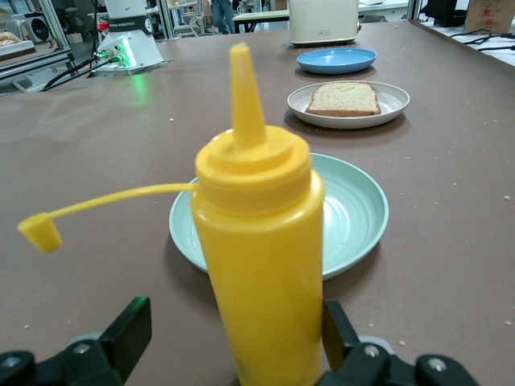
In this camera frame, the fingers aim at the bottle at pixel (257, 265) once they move up.
